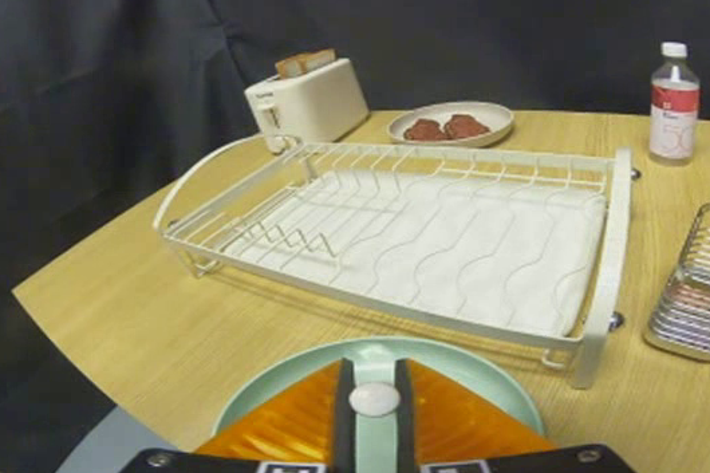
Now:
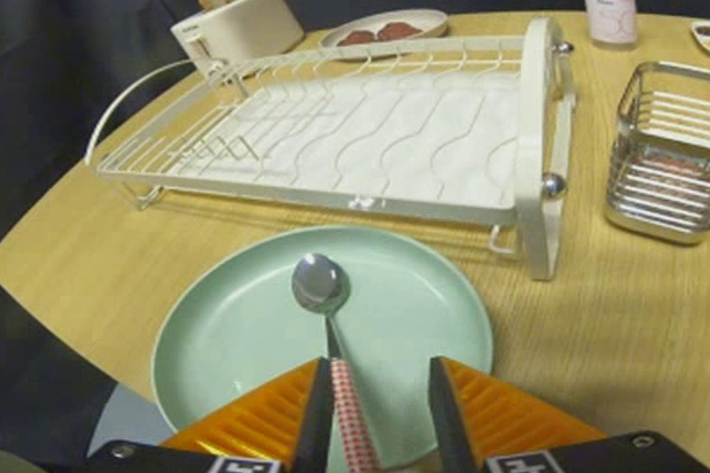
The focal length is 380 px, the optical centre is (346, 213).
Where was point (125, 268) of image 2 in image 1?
[177, 328]
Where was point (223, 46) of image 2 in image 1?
[294, 119]
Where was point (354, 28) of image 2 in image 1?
[421, 116]
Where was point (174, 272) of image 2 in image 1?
[232, 345]
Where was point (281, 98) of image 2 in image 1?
[352, 187]
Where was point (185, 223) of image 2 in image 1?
[246, 296]
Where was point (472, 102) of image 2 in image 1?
[538, 216]
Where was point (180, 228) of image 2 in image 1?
[240, 300]
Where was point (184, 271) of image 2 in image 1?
[243, 346]
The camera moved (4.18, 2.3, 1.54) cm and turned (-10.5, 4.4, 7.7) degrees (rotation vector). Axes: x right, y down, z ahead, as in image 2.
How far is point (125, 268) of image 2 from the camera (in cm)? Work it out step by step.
Same point in image 1: (177, 328)
Lens distortion: too large to triangulate
Depth ≈ 36.8 cm
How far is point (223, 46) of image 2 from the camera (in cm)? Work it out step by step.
Same point in image 1: (294, 119)
Lens distortion: too large to triangulate
Depth ≈ 60.5 cm
